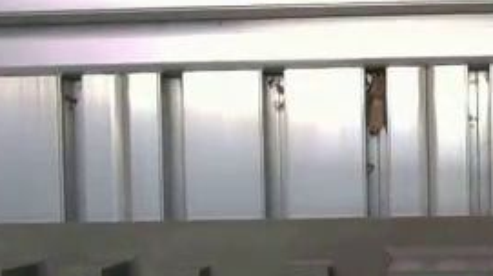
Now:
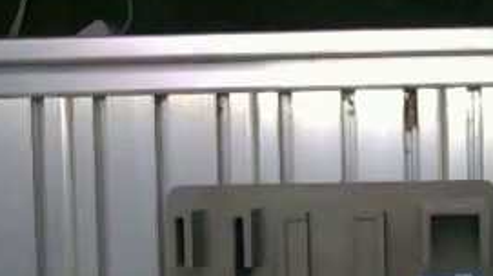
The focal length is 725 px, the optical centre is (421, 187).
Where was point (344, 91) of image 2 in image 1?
[268, 71]
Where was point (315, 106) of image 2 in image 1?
[221, 95]
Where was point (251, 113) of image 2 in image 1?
[118, 107]
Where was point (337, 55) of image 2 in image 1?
[256, 13]
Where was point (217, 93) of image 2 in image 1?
[62, 75]
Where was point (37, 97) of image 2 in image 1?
out of view
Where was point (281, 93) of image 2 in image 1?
[165, 74]
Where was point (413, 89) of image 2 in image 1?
[380, 68]
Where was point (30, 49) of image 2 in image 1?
out of view
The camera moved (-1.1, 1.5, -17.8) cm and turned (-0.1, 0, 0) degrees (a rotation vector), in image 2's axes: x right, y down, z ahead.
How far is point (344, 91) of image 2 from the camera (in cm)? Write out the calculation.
Match in image 1: (268, 71)
Lens distortion: small
Corrected for the turn = (268, 71) rotated by (0.1, 0, 0) degrees = (268, 70)
Shift in x = 268 - 344 = -76 px
Pixels from centre = 268 - 421 = -153 px
Depth = (focal length · move right - pixels from centre · move ahead) / shift = (725 · (-1.1) - (-153) · (-17.8)) / (-76) = (-797.5 - 2723.4) / (-76) = -3520.9 / (-76) = 46.3 cm
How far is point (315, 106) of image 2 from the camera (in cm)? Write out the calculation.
Match in image 1: (221, 95)
Lens distortion: small
Corrected for the turn = (221, 95) rotated by (0.1, 0, 0) degrees = (221, 94)
Shift in x = 221 - 315 = -94 px
Pixels from centre = 221 - 421 = -200 px
Depth = (focal length · move right - pixels from centre · move ahead) / shift = (725 · (-1.1) - (-200) · (-17.8)) / (-94) = (-797.5 - 3560) / (-94) = -4357.5 / (-94) = 46.4 cm
